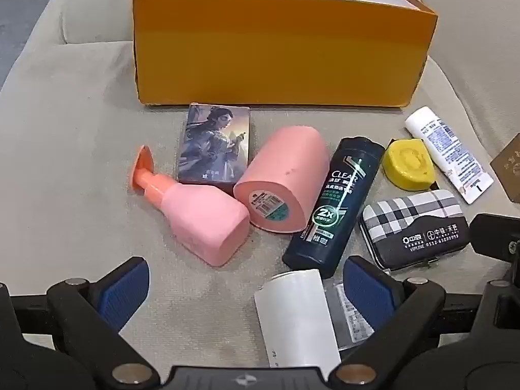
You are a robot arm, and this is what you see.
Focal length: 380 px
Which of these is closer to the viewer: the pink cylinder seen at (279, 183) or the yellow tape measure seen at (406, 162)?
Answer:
The pink cylinder.
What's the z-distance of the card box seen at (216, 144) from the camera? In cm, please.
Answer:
Approx. 30.8 cm.
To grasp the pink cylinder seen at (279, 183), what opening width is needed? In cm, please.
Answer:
Approx. 5.3 cm.
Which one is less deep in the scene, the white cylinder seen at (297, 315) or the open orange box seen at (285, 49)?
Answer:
The white cylinder.
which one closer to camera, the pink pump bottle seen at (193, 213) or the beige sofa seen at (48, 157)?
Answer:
The pink pump bottle.
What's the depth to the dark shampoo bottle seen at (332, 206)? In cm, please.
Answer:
Approx. 27.6 cm.
